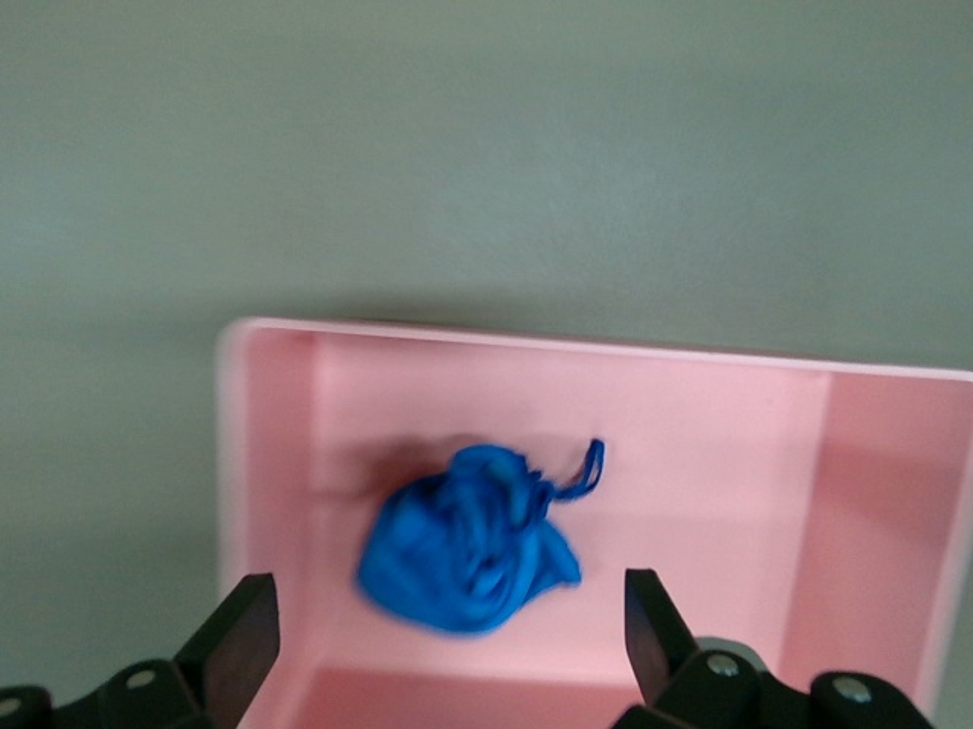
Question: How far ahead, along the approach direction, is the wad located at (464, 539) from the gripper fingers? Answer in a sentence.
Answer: The forward offset of the wad located at (464, 539) from the gripper's fingertips along the approach axis is 14.5 centimeters.

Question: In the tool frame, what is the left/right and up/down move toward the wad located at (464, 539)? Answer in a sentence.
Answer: The in-plane displacement from the gripper axis to the wad located at (464, 539) amounts to 0.2 centimeters left and 5.0 centimeters down.

